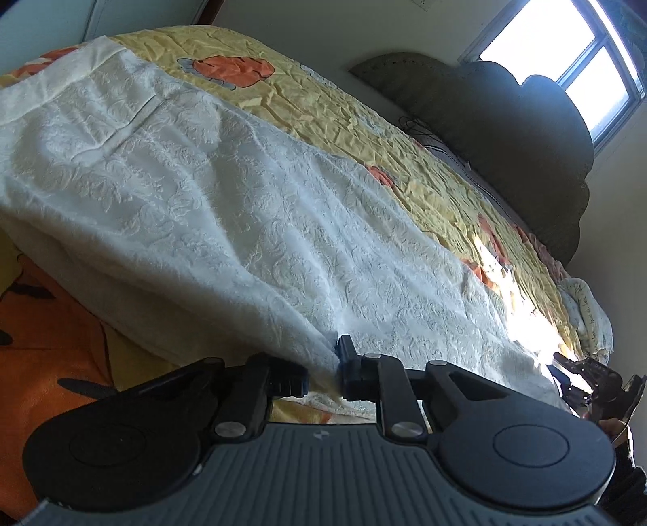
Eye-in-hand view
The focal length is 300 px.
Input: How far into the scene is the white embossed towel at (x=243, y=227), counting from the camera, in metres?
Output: It's about 0.163 m away.
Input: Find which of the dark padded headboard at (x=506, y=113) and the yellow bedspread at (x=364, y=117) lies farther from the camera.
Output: Probably the dark padded headboard.
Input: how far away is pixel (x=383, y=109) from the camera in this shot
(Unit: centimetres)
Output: About 130.0 cm from the camera.
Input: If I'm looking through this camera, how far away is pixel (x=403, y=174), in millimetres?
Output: Pixel (x=403, y=174) sits about 451 mm away.
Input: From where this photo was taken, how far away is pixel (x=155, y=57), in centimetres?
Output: Approximately 25.9 cm.
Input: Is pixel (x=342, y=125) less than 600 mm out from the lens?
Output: Yes.
